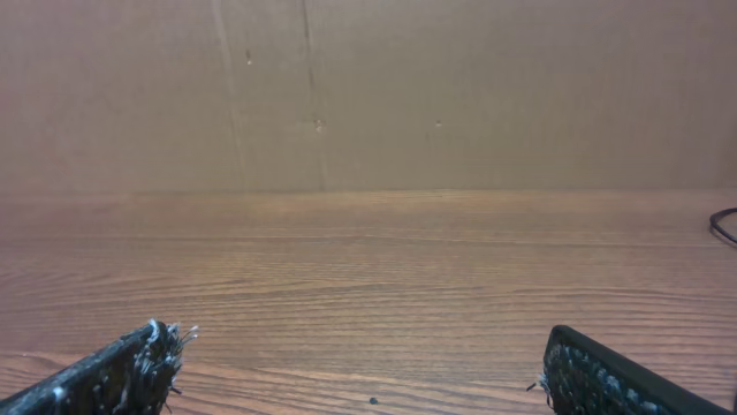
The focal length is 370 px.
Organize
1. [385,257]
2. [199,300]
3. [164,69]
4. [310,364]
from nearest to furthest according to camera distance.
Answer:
[310,364]
[199,300]
[385,257]
[164,69]

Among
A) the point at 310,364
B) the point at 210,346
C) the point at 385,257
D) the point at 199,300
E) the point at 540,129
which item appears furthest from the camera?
the point at 540,129

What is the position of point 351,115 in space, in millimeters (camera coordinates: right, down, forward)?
(-21, -144, 599)

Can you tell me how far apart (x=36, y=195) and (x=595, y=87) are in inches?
40.11

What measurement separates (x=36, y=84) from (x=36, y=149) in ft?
0.427

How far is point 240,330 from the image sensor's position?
1.189 ft

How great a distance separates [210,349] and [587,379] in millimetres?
339

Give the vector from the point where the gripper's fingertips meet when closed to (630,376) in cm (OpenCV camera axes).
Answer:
(4.8, -0.4, -2.8)

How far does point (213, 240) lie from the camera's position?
1.733 feet

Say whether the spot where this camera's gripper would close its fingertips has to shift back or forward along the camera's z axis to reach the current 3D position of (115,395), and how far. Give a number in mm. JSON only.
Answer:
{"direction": "back", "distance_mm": 24}

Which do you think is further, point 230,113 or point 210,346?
point 230,113

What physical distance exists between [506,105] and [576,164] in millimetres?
149

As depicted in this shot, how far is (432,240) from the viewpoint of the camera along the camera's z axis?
48.8cm

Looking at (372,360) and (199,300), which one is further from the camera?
(199,300)

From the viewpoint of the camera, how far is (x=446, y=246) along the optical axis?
472 mm

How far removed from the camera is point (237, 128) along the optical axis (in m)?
0.635

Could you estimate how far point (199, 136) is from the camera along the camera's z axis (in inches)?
25.62

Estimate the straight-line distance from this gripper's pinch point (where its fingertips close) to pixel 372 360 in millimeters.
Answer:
245

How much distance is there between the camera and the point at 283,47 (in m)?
0.569

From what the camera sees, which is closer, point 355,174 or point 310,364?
point 310,364

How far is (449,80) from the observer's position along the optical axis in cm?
55.6

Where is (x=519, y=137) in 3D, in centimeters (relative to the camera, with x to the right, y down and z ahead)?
(24.1, -10.6, 57.9)

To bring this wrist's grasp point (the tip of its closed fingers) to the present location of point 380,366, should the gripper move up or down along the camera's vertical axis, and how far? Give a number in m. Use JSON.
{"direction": "down", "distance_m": 0.100}

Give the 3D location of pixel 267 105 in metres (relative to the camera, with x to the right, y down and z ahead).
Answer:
(-0.159, -0.164, 0.610)

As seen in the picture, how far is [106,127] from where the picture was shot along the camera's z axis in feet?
2.185

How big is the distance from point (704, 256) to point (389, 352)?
378 mm

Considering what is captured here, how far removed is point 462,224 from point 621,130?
0.937 feet
